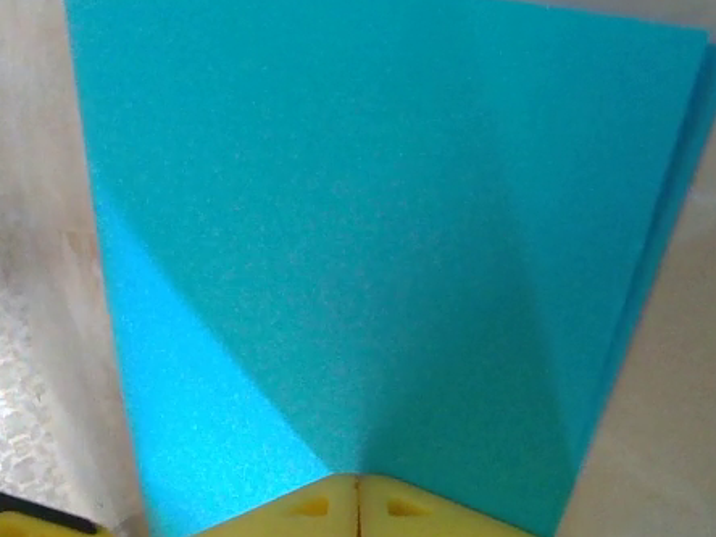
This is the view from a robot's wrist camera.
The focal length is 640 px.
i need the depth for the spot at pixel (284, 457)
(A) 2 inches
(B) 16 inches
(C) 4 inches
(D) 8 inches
(C) 4 inches

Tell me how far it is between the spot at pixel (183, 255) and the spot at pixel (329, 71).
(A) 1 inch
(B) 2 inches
(B) 2 inches

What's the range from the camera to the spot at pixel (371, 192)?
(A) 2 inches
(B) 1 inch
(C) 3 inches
(C) 3 inches

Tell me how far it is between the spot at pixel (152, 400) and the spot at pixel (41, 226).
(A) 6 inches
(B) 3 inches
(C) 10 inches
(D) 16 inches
(B) 3 inches

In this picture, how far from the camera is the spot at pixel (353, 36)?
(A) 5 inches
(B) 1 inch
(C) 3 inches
(C) 3 inches

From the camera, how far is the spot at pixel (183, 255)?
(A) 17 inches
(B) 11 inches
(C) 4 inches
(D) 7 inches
(C) 4 inches

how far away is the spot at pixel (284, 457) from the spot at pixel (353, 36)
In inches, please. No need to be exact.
3 inches.

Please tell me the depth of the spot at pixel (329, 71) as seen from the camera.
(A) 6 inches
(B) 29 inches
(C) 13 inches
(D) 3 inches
(D) 3 inches

